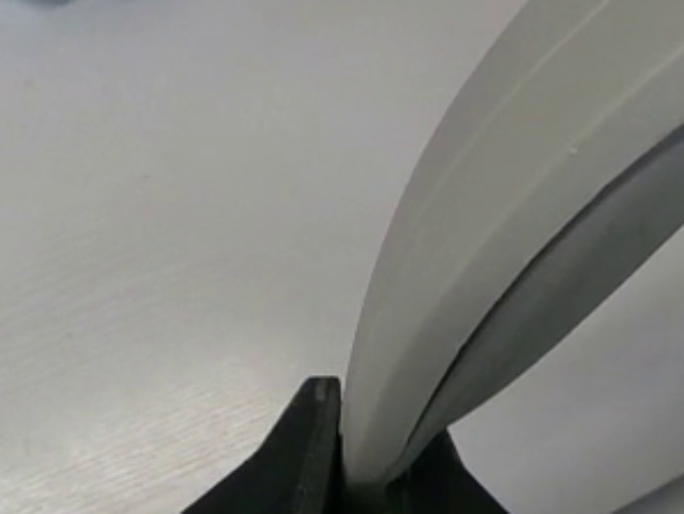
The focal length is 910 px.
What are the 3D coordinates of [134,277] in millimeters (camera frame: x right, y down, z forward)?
(-105, 11, 470)

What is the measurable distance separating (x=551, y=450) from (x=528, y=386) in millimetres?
35

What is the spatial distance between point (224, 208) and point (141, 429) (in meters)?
0.120

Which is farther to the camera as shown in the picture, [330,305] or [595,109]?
[330,305]

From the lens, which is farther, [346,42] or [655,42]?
[346,42]

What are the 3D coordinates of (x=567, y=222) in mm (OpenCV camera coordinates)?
(22, -3, 85)

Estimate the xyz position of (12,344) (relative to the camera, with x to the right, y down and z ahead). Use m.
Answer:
(-0.163, 0.044, 0.461)

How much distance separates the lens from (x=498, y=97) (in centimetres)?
9.5

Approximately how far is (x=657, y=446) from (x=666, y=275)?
92mm

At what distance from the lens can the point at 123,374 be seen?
1.506 feet

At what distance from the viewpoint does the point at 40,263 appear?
18.53 inches

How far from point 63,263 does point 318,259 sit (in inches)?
5.10

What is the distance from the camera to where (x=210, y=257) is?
47.4 centimetres

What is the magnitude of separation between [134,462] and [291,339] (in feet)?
0.319

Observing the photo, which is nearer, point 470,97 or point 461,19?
point 470,97

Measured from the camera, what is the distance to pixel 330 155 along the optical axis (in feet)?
1.604

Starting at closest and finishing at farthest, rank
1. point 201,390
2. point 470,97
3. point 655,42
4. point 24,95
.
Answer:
point 655,42, point 470,97, point 201,390, point 24,95

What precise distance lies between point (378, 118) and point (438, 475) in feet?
1.339

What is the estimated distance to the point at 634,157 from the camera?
80mm

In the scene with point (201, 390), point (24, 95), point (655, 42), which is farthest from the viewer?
point (24, 95)

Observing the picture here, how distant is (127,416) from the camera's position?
45.4cm

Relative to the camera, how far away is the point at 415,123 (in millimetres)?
495

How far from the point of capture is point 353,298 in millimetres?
471
